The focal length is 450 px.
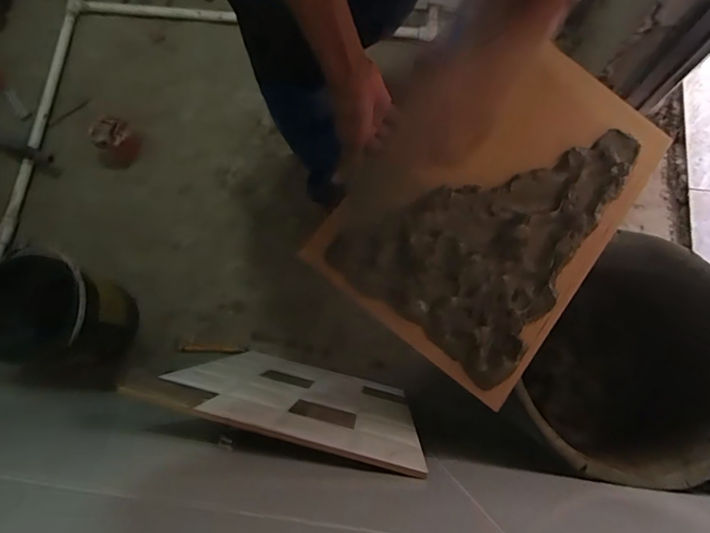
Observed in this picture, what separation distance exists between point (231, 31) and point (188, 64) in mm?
129

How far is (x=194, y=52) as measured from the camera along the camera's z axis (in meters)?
1.059

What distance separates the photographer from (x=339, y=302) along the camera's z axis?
93.5 centimetres

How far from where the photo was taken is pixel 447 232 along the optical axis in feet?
1.768

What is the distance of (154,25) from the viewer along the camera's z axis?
3.616 ft

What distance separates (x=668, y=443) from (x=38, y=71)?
4.751 ft

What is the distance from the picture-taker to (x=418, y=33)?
100.9 cm

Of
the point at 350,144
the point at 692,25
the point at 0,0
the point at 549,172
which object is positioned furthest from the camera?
the point at 0,0

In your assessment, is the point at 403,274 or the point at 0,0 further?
the point at 0,0

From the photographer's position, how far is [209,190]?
0.992m

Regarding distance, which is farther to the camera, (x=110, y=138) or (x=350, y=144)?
(x=110, y=138)

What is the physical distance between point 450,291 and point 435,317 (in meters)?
0.036

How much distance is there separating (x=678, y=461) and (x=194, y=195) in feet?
3.121

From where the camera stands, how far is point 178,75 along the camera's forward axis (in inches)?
41.40

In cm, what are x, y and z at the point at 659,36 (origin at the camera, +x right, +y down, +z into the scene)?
(53.4, -40.4, 79.2)

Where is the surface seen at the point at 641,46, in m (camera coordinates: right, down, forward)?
(0.527, -0.404, 0.829)

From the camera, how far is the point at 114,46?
1.100 m

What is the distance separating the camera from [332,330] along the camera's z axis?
916 millimetres

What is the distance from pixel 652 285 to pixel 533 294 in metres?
0.295

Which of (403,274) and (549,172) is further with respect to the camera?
(549,172)

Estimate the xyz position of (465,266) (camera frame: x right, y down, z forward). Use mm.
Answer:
(134, 0, 544)

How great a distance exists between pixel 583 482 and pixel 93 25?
1.377 meters

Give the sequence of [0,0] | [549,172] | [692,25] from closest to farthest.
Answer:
[549,172]
[692,25]
[0,0]
